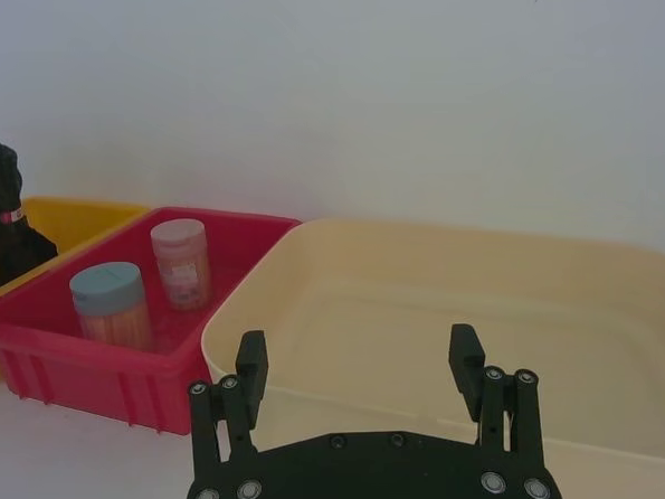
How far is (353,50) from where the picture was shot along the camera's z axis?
0.398 meters

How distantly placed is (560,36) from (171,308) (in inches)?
16.75

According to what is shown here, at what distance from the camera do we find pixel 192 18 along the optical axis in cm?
42.3

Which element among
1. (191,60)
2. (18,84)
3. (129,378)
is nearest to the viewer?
(129,378)

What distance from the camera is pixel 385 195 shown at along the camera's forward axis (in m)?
0.450

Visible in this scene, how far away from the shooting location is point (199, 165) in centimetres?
49.0

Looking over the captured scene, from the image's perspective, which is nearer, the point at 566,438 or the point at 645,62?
the point at 566,438

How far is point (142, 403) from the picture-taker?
302 millimetres

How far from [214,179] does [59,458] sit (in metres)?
0.298

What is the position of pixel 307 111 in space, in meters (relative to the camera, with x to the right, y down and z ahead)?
(-0.024, -0.137, 0.434)

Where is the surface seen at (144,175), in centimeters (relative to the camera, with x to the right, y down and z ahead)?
(-21.9, -8.7, 51.5)

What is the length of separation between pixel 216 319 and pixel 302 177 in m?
0.211

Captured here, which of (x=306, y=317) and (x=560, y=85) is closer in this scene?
(x=560, y=85)

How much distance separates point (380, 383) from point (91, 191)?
426 mm

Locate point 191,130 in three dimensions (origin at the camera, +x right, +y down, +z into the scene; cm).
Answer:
(-15.2, -12.9, 47.5)

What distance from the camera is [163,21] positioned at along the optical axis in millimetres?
432

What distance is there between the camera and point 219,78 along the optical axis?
443 mm

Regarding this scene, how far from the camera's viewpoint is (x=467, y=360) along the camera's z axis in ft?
0.511

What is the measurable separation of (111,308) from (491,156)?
1.136 ft

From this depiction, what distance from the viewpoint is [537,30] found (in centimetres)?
35.1

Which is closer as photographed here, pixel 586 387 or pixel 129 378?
pixel 129 378

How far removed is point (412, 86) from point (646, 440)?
13.02 inches

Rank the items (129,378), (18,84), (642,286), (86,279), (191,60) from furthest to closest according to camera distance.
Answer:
(18,84) → (191,60) → (642,286) → (86,279) → (129,378)
